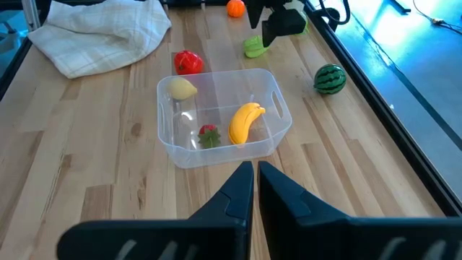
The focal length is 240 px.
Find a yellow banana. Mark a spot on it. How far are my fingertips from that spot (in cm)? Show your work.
Where the fingertips would meet: at (256, 171), depth: about 10.9 cm
Yellow banana: at (245, 120), depth: about 41.0 cm
Forward = object depth - fingertip depth = 41.0 - 10.9 = 30.1 cm
Right of the fingertips: about 1.1 cm
Down from the fingertips: about -3.6 cm
Straight-line distance = sqrt(forward^2 + right^2 + down^2) = sqrt(30.1^2 + 1.1^2 + (-3.6)^2) = 30.3 cm
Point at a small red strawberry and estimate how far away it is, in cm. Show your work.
Location: (209, 135)
Edge pixels: (199, 137), (219, 135)
Size in the image = sqrt((219 - 199)^2 + (137 - 135)^2) = 20 px
Real size: about 3.7 cm
Distance = focal length * real size / size in the image = 240 * 3.7 / 20 = 44.4 cm
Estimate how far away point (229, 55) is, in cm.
57.3
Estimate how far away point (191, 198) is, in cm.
35.7
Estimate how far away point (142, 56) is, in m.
0.53
